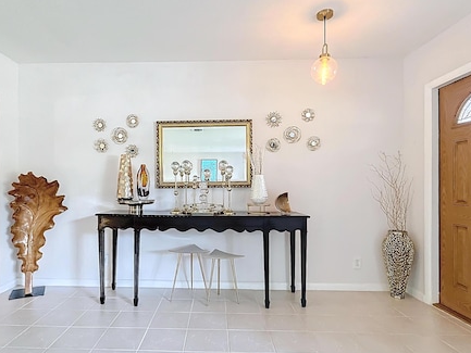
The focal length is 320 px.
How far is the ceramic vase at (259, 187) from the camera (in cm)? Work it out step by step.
Edge pixels: (260, 174), (258, 204)
Physical size ≈ 29.1 cm
Size in pixels = √((260 - 258)² + (204 - 174)²) = 30 px
Distance from the camera = focal length × physical size / size in pixels = 320 × 29.1 / 30 = 310.4 cm
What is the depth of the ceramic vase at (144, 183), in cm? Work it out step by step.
Edge pixels: (143, 163), (143, 199)
Physical size ≈ 34.5 cm
Size in pixels = 199 - 163 = 36 px
Distance from the camera = focal length × physical size / size in pixels = 320 × 34.5 / 36 = 306.7 cm
